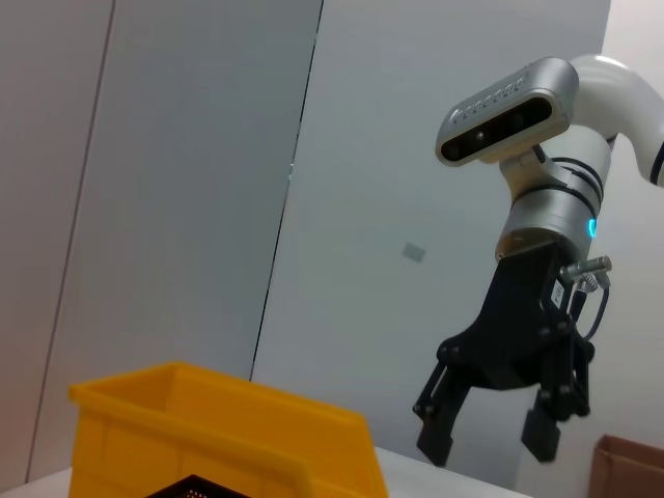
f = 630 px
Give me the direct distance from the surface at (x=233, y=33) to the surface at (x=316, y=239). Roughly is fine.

32 cm

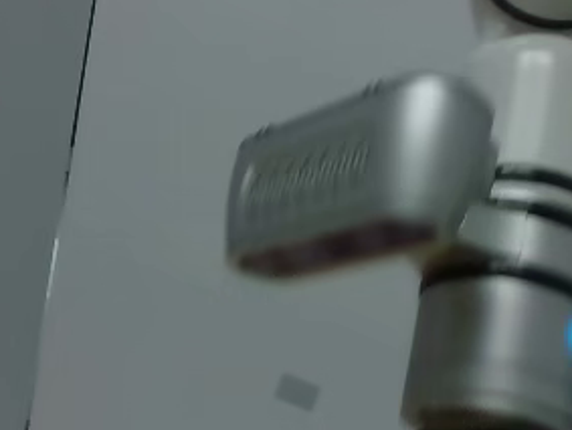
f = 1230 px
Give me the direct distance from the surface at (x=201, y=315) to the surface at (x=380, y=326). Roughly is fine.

14 cm

